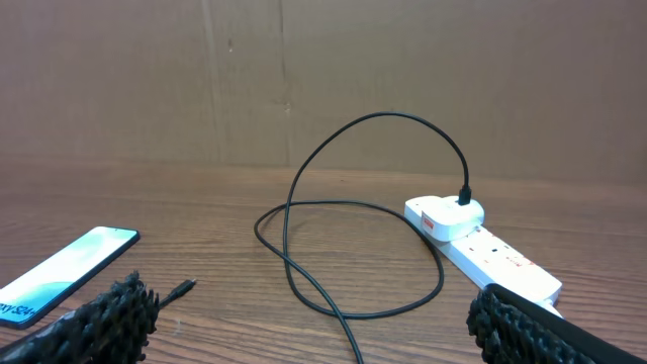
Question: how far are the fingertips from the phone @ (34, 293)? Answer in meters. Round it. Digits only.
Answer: 0.40

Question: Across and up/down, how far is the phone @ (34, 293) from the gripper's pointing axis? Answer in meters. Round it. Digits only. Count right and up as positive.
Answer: -0.30, -0.18

